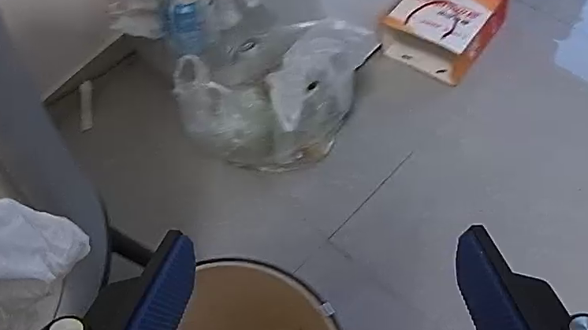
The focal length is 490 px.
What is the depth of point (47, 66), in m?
1.171
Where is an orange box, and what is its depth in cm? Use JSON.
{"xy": [452, 13], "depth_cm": 106.1}
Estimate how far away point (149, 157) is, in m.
1.093
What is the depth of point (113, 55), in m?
1.296
